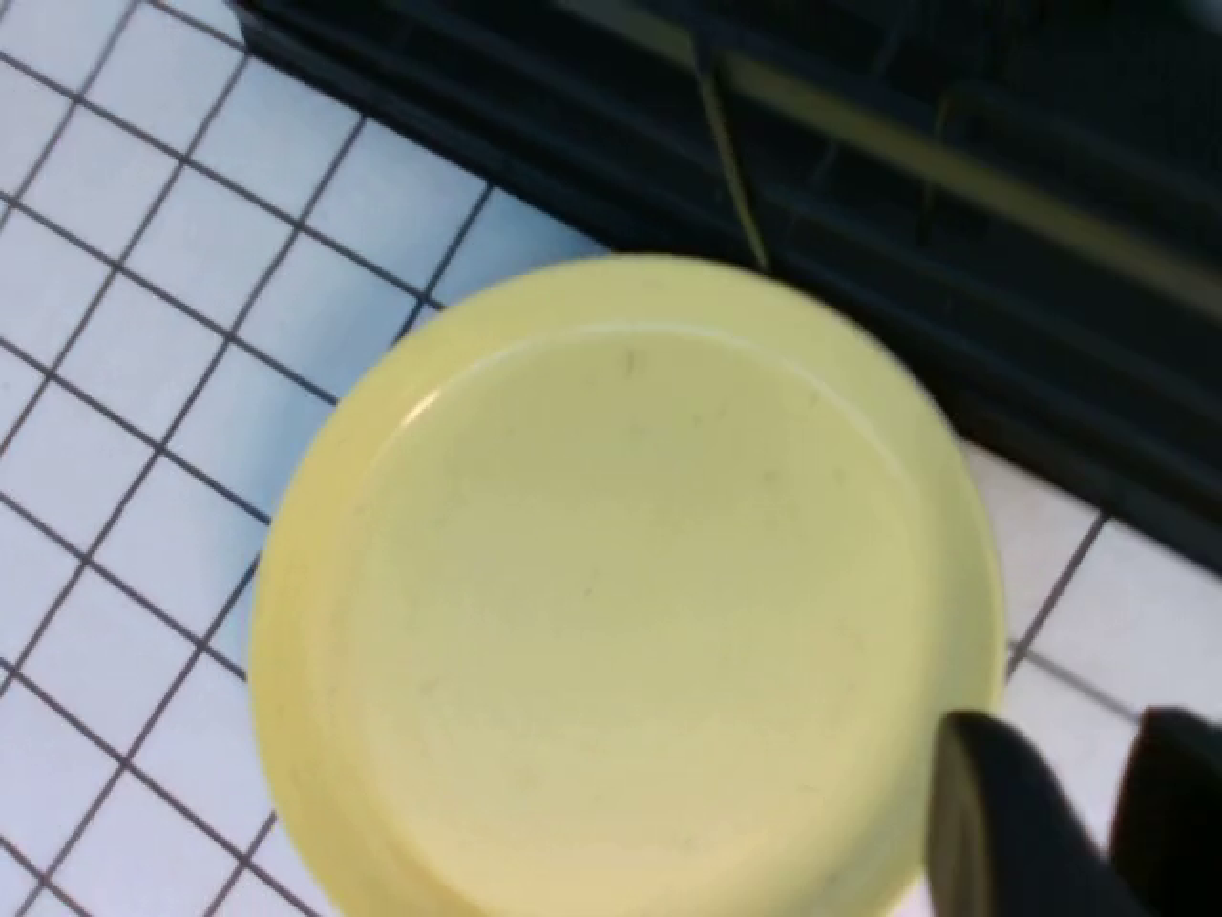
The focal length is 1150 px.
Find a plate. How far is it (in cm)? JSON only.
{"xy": [611, 595], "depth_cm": 32.7}
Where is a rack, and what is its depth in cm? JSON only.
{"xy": [917, 115], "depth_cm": 20.4}
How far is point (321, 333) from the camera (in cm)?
39.1
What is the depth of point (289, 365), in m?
0.392
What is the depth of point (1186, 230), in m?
0.194
